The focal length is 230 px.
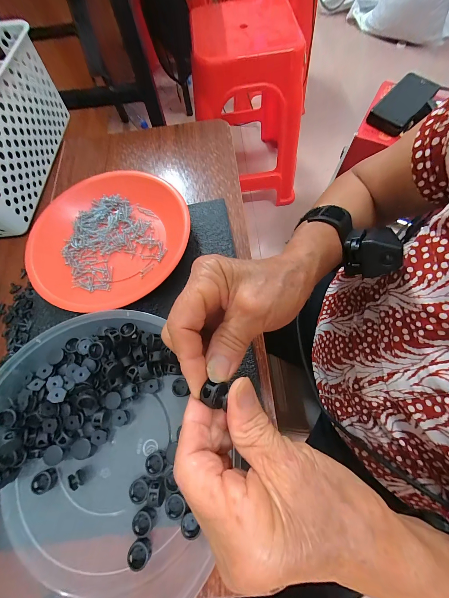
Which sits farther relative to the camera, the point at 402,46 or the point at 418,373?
the point at 402,46

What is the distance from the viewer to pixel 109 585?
0.607 ft

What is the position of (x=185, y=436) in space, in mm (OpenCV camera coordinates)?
(-21, 74, 126)

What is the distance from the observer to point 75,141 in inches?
15.95

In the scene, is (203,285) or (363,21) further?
(363,21)

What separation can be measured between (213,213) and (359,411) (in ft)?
0.96

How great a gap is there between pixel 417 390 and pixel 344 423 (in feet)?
0.35

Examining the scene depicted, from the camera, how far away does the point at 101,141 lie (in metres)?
0.42

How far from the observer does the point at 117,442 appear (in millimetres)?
223

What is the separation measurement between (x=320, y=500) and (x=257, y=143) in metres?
1.23

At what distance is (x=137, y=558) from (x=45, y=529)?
3.43 inches

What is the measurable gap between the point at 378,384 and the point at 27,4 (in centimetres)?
129.7

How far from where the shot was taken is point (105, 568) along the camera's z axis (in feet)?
0.62

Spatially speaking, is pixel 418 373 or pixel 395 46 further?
pixel 395 46

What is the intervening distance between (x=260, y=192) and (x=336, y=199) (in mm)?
714

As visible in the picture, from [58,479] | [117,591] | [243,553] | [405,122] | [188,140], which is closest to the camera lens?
[243,553]

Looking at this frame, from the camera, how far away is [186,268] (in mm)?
284

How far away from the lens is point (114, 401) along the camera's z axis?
0.23m

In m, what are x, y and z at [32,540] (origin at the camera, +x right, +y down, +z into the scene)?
(-0.163, 0.205, 0.198)

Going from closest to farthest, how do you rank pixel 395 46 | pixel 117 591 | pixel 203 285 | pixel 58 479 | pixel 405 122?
pixel 203 285 < pixel 117 591 < pixel 58 479 < pixel 405 122 < pixel 395 46

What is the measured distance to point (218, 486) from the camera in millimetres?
103

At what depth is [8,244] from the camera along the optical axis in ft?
1.07

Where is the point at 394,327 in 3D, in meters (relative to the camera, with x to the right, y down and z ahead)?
(0.162, 0.027, 0.223)
